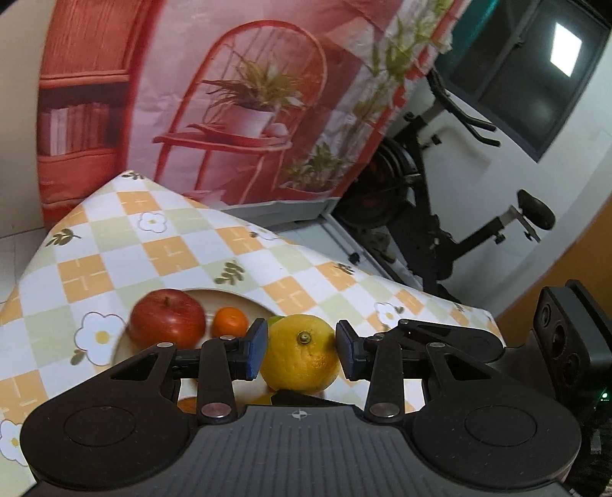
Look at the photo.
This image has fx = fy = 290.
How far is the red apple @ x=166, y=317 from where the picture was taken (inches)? around 7.8 in
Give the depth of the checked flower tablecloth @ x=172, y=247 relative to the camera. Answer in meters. around 0.328 m
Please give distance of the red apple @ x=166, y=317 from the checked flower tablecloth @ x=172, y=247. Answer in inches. around 6.0 in
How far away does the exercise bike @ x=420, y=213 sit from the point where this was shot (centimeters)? around 124.1 cm
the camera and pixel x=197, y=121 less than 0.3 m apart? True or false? false
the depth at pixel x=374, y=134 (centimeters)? around 111.7 cm
